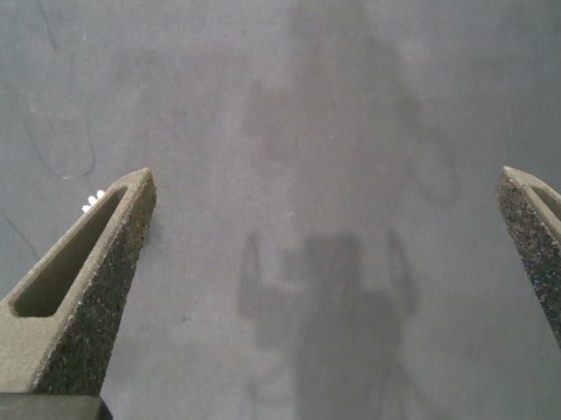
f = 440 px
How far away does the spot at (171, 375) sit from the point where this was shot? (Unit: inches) 13.4 inches
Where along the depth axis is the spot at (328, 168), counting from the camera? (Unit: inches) 13.4 inches
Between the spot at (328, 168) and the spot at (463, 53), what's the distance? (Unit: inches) 5.4 inches
